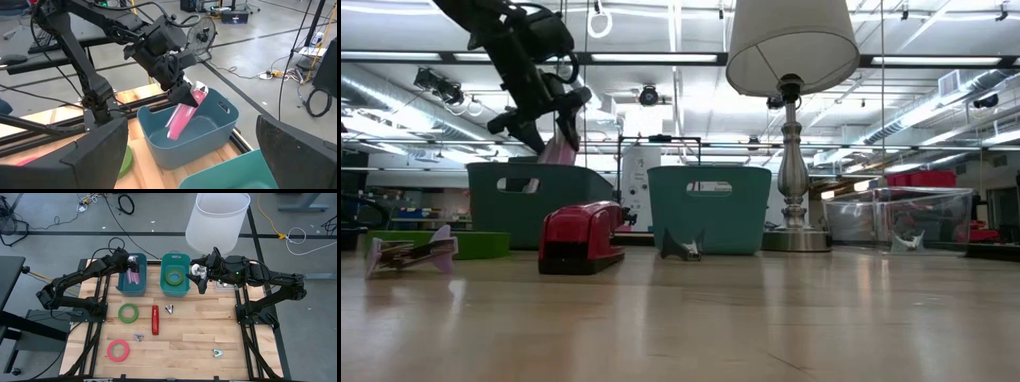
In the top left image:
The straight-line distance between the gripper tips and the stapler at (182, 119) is 41.7 cm.
